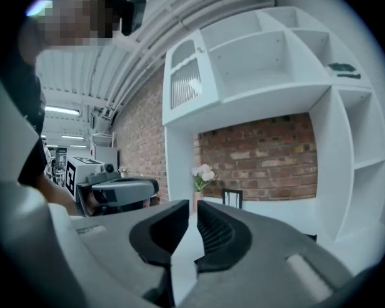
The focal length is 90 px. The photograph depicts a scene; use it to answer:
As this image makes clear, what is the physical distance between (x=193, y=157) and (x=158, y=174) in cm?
57.9

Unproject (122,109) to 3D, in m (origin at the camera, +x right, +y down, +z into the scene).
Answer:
(-1.901, -1.218, 2.102)

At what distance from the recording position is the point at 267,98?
250 mm

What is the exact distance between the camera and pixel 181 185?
20.15 inches

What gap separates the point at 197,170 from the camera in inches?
21.40

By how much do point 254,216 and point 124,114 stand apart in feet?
8.897

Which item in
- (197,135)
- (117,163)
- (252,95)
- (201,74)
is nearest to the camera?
(252,95)

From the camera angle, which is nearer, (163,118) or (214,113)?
(214,113)

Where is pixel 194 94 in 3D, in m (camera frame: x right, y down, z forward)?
(0.006, -0.252, 0.363)

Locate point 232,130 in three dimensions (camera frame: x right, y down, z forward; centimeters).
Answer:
(26.0, -15.3, 57.3)

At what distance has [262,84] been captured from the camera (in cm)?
39.6

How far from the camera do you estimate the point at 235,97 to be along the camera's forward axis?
0.273m

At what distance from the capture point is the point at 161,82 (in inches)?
43.26

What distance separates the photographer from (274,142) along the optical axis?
17.00 inches

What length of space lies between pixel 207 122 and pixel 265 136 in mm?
347

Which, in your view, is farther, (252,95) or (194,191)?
(194,191)

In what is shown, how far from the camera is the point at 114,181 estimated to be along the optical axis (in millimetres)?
147

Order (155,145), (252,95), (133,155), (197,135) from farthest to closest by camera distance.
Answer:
(133,155) → (155,145) → (197,135) → (252,95)

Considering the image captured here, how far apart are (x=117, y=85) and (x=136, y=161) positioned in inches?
59.54

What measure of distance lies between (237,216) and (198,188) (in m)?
0.526

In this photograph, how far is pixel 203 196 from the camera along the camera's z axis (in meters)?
0.621

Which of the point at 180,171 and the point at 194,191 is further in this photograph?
the point at 194,191

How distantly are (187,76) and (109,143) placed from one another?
358.3cm
